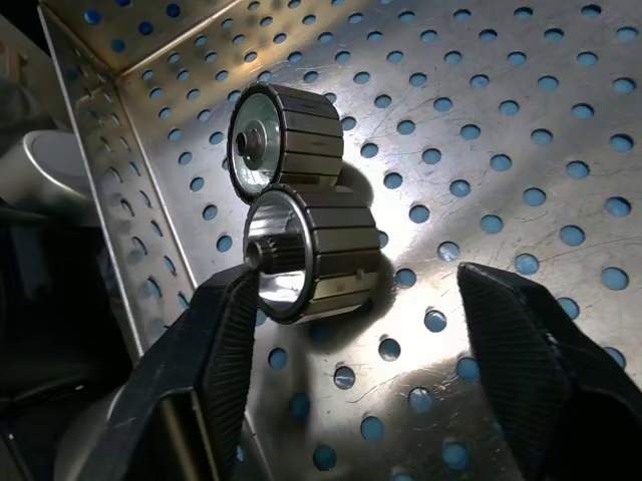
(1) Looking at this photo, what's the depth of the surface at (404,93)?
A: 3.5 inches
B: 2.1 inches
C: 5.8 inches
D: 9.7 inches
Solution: C
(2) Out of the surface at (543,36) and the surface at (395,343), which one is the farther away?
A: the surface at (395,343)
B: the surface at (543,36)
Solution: B
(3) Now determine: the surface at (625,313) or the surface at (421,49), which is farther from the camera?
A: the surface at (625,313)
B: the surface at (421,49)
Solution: B
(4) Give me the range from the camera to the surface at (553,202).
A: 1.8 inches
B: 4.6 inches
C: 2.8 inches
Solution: B
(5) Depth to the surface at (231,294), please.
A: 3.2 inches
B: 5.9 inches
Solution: A
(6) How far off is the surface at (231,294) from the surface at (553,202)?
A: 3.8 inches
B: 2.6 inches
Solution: A
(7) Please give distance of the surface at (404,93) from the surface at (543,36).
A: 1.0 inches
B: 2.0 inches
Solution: B
